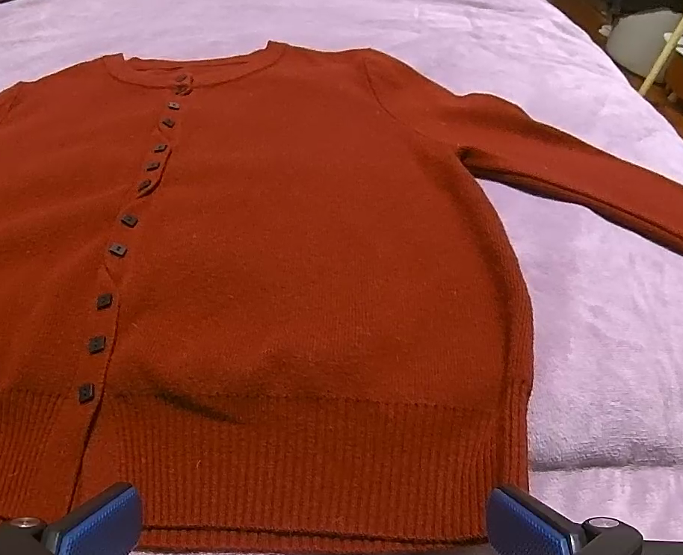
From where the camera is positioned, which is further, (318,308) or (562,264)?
(562,264)

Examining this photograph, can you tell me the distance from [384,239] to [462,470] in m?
0.152

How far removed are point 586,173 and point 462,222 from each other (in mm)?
154

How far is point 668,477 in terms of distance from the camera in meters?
0.256

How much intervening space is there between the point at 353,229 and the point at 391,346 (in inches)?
3.69

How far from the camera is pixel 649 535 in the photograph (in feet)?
0.762

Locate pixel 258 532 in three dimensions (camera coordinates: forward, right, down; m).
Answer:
(0.218, -0.035, 0.108)

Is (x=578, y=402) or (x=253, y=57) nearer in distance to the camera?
(x=578, y=402)

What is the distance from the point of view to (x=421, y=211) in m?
0.361

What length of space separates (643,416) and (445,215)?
0.175 metres

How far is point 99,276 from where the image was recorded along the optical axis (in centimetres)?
30.0

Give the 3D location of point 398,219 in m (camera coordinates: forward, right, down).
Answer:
(0.353, 0.036, -0.037)

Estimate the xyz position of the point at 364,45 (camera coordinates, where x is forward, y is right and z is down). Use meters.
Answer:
(0.611, 0.028, -0.273)

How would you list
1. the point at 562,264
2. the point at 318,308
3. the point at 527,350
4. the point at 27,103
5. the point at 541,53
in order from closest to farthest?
the point at 527,350 → the point at 318,308 → the point at 562,264 → the point at 27,103 → the point at 541,53

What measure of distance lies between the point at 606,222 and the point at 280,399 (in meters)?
0.280

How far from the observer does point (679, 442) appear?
26.3cm

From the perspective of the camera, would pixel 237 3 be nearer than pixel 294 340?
No

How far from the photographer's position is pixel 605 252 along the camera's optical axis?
35.5cm

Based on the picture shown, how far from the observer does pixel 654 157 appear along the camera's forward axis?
1.620 feet

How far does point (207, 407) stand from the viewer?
24.9 centimetres

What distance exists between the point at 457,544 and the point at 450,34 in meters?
0.626

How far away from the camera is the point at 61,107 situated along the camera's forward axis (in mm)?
464

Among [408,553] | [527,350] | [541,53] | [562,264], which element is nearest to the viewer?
[408,553]
